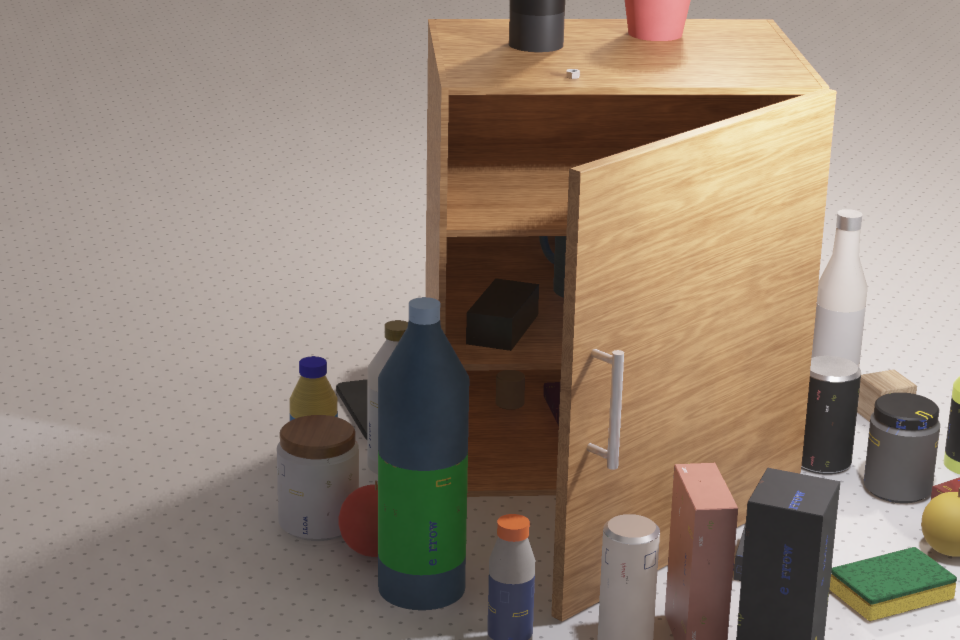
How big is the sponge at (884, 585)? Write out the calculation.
Real size ≈ 11.4 cm
Opposite edges: (839, 597), (946, 570)
Size in the image = sqrt((946 - 839)^2 + (597 - 570)^2) = 110 px
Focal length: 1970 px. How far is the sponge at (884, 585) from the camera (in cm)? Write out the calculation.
Depth = focal length * real size / size in the image = 1970 * 11.4 / 110 = 204.2 cm
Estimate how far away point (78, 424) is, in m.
2.314
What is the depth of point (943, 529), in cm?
203.6
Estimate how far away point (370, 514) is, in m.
2.003
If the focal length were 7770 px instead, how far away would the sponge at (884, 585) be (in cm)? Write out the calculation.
Depth = focal length * real size / size in the image = 7770 * 11.4 / 110 = 805.3 cm
